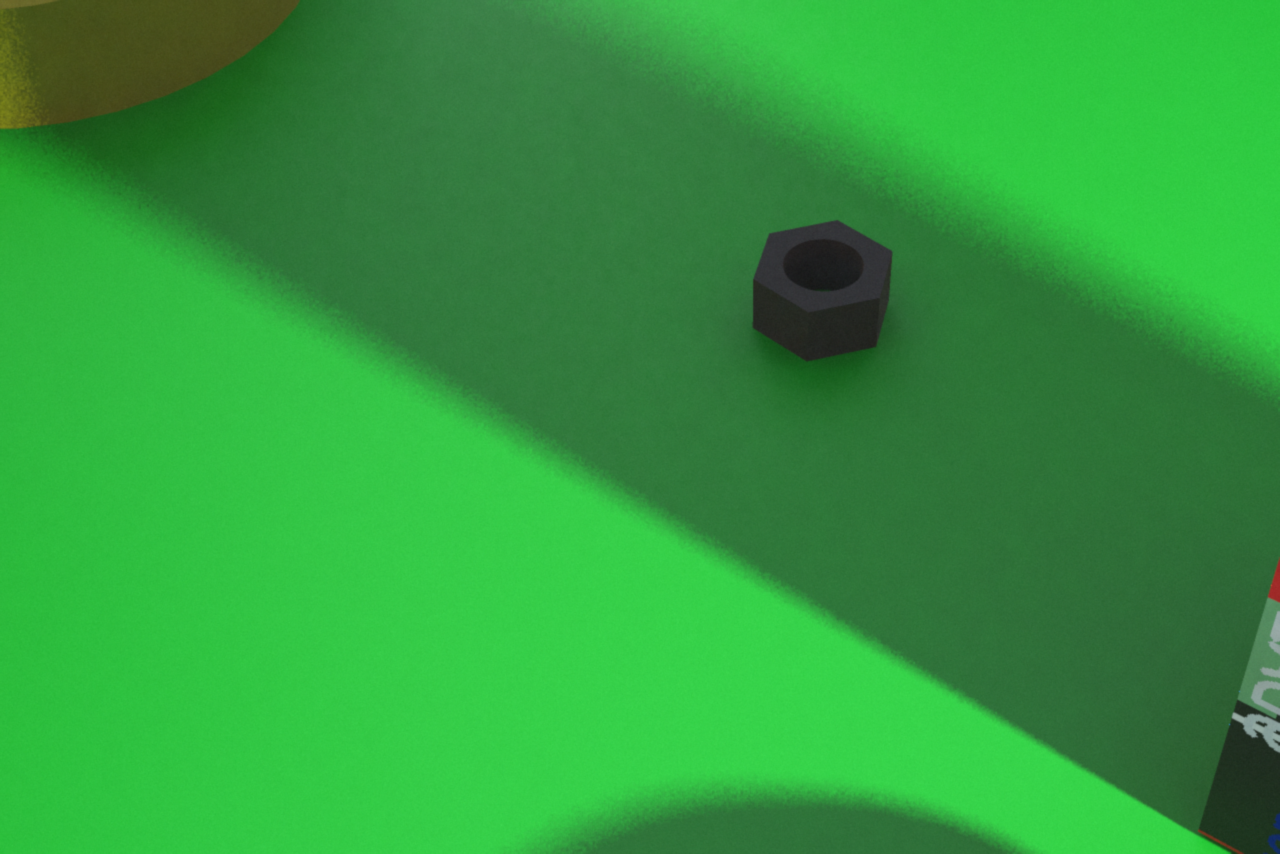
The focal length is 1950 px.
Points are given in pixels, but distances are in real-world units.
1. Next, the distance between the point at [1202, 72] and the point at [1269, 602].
6.6 in.
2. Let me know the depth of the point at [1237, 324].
11.7 in.
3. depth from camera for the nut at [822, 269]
12.0 in.
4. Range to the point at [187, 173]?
13.1 in.
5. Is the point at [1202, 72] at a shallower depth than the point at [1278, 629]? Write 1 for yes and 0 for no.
0
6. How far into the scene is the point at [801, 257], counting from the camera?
11.9 in.
